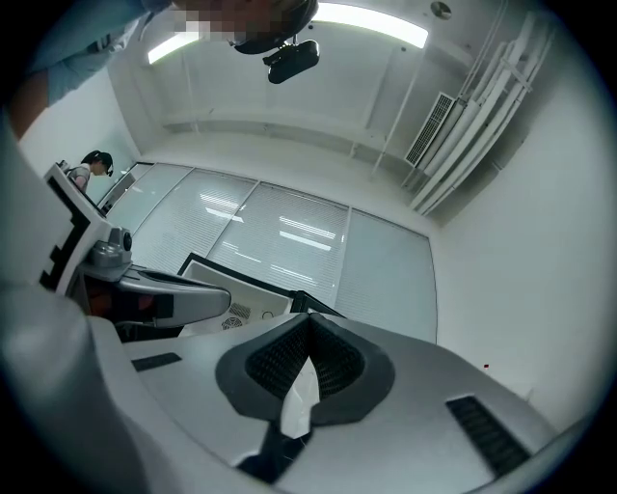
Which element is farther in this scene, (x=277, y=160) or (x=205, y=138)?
(x=205, y=138)

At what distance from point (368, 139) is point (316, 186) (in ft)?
3.458

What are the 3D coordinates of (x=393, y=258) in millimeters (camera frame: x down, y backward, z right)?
(165, -1321, 825)

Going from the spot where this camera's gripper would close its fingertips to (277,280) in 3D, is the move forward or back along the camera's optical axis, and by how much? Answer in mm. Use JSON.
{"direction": "forward", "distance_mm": 984}

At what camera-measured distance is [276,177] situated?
165.7 centimetres

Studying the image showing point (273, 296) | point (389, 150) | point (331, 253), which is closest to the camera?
point (273, 296)

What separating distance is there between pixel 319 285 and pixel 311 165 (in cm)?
156.0

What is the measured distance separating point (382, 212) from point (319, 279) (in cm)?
110.0

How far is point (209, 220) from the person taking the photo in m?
1.259

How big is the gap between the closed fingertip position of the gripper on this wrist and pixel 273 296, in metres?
0.389

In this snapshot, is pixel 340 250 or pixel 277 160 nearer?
pixel 340 250

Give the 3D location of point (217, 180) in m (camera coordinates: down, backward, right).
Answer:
(-0.745, -1.548, -1.141)

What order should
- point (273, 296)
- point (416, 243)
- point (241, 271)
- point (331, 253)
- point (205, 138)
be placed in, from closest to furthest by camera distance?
1. point (273, 296)
2. point (241, 271)
3. point (331, 253)
4. point (416, 243)
5. point (205, 138)

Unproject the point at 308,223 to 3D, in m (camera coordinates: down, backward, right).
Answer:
(-0.174, -1.395, -0.020)

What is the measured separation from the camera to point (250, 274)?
108.1 centimetres

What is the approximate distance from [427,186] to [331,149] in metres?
1.535

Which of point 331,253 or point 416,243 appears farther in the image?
point 416,243

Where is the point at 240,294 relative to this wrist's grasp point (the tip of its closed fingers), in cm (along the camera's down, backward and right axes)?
(17.4, -46.0, -28.9)

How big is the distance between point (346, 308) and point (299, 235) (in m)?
0.728

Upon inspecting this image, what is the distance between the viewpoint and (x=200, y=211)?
4.236 ft

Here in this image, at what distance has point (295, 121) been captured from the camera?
1.749 m

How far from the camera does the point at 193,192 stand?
1.409 metres

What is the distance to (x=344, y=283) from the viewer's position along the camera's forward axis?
3.754ft

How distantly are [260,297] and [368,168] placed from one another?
228.8 centimetres

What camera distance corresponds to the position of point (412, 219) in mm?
1628

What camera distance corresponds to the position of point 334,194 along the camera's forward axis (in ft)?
5.339

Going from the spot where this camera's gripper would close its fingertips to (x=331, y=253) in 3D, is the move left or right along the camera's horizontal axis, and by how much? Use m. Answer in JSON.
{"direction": "right", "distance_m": 0.191}
